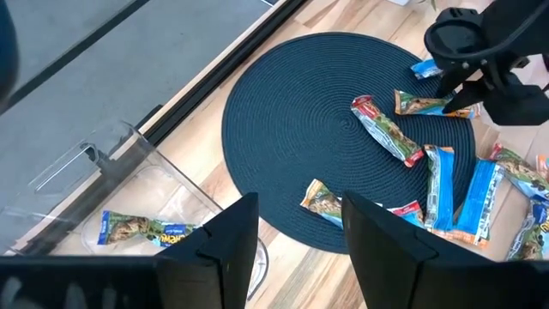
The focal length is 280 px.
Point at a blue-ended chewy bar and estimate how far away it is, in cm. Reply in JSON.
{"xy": [439, 214], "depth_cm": 36.4}
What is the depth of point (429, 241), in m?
0.066
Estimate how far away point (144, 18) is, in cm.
170.7
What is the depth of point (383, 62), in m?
0.480
